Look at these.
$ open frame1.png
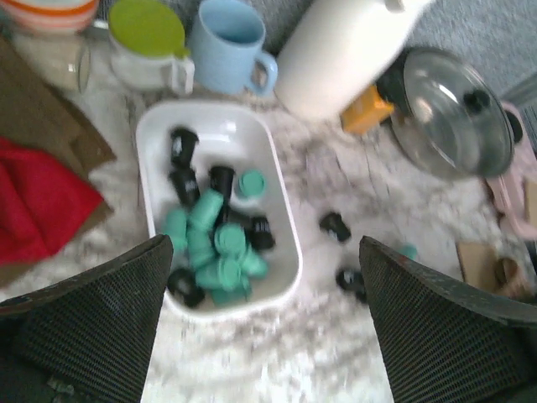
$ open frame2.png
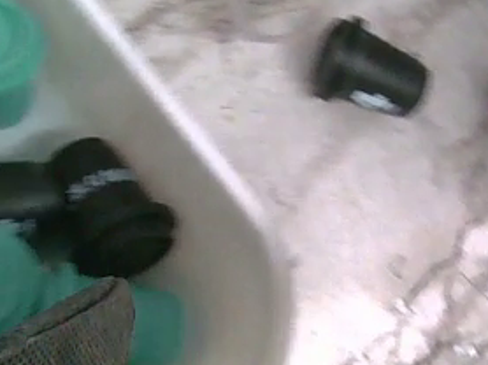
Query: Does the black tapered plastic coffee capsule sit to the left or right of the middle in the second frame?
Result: Right
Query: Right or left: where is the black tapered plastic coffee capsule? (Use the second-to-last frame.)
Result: Left
